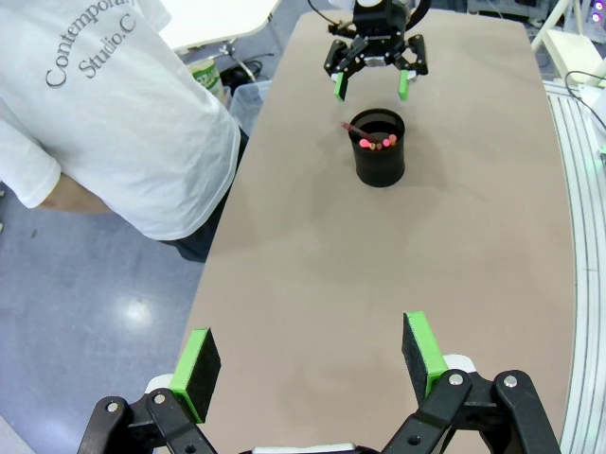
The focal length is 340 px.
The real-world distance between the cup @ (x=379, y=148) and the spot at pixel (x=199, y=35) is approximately 79.8 centimetres.
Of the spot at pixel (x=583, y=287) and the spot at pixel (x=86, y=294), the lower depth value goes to the spot at pixel (x=583, y=287).
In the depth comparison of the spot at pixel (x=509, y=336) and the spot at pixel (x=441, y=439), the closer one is the spot at pixel (x=441, y=439).
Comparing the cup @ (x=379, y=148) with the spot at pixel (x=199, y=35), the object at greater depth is the spot at pixel (x=199, y=35).
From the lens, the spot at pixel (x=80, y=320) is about 174.9 centimetres away.
